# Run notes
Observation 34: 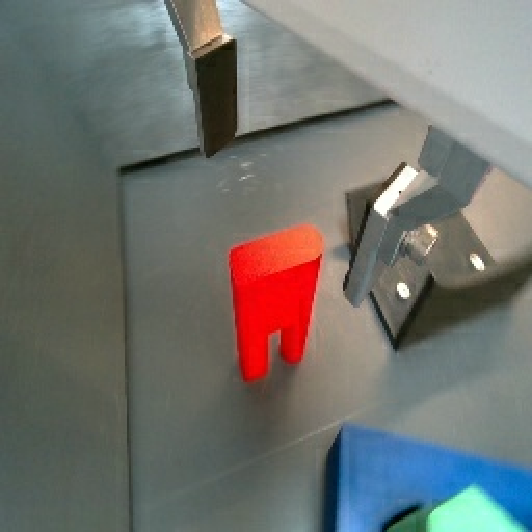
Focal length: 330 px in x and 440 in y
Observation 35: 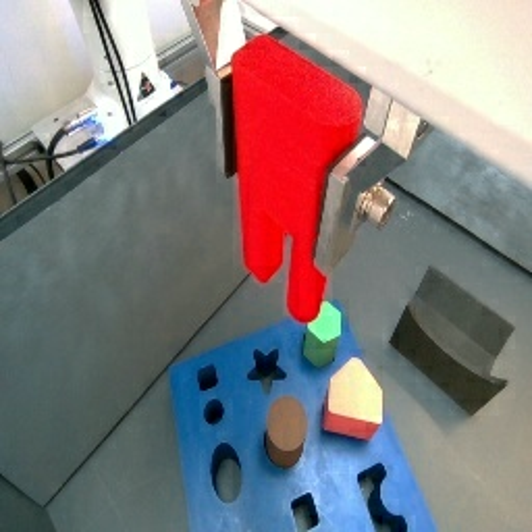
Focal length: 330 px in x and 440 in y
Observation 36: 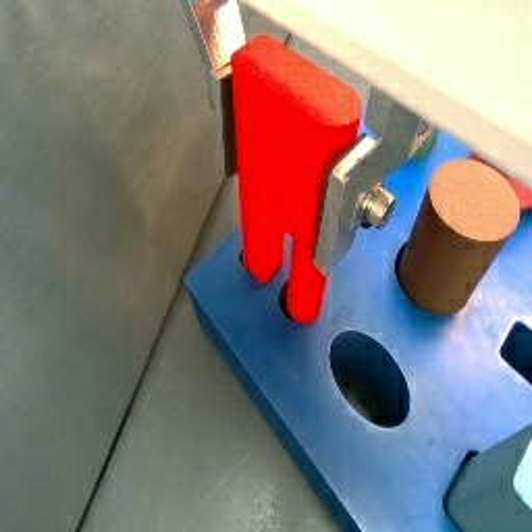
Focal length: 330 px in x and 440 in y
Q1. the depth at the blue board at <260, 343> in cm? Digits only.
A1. 18.4

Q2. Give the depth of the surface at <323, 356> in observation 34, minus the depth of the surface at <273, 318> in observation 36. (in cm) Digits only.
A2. 7.0

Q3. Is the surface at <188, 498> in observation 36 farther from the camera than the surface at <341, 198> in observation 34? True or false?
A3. false

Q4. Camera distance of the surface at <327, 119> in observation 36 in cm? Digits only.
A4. 10.8

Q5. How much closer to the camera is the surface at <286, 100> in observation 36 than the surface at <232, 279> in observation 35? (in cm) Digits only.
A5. 38.1

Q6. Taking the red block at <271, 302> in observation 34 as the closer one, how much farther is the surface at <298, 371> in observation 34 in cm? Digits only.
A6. 6.6

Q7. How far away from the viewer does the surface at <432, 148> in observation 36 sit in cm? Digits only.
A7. 24.2

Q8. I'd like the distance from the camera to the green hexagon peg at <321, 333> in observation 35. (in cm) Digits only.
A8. 35.7

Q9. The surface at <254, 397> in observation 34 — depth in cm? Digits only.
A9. 24.5

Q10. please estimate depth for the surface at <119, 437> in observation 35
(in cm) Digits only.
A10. 40.8

